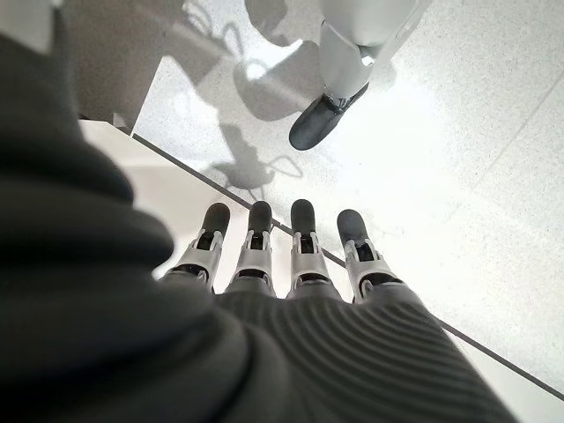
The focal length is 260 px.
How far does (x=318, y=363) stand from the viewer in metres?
0.05

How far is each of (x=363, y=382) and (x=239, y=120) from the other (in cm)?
55.3

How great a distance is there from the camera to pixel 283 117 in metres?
0.53

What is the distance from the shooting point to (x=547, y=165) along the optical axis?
458mm

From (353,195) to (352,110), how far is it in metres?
0.16

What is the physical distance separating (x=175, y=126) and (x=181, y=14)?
0.706ft

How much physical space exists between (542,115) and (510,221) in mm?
193

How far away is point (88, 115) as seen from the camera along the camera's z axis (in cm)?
62.6

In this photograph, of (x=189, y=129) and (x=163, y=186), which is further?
(x=189, y=129)

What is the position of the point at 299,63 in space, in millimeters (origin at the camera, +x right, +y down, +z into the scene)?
(77, -285, 501)

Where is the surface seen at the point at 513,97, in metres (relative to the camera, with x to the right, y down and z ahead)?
(0.439, -0.200, 0.446)

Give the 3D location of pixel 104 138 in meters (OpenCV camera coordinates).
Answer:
(-0.275, -0.133, 0.471)

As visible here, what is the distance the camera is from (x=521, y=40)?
423mm

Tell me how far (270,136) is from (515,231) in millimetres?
506

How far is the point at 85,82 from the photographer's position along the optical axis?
608mm

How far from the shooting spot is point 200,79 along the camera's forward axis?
1.801ft

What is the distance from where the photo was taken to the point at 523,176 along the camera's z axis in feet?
1.54

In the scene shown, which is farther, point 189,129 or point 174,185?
point 189,129

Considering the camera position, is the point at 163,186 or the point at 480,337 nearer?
the point at 163,186

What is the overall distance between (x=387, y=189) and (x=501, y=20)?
0.33 meters

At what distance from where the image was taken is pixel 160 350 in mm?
49
